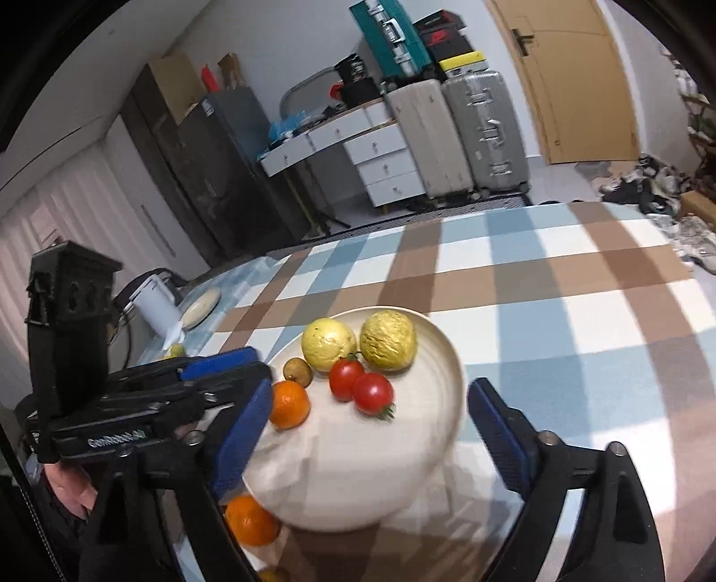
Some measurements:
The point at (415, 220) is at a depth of 1.55 m.
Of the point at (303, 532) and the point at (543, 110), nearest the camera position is the point at (303, 532).
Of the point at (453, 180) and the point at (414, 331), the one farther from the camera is the point at (453, 180).
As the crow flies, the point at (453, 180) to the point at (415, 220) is 0.34 m.
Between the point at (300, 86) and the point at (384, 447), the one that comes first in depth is the point at (384, 447).
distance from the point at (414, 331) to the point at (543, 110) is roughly 2.13 m
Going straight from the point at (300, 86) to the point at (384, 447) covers 2.31 m.
